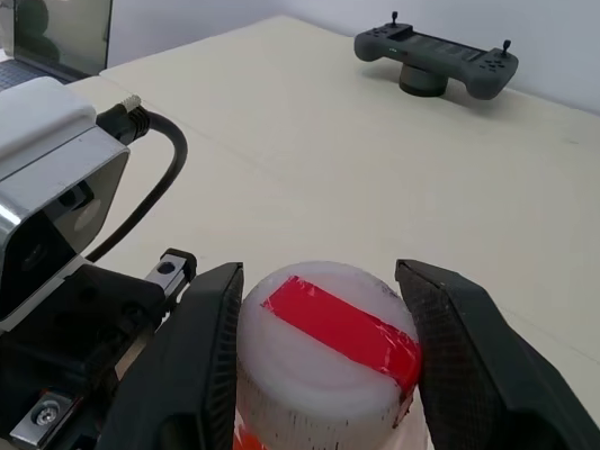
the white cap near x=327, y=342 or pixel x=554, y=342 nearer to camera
the white cap near x=327, y=342

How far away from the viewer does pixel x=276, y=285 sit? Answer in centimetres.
9.3 centimetres

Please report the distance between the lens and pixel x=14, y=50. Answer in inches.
38.8 inches

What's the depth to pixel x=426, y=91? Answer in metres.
0.611 metres

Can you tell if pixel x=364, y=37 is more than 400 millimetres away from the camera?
yes

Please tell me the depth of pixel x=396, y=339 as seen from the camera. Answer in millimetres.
85 millimetres

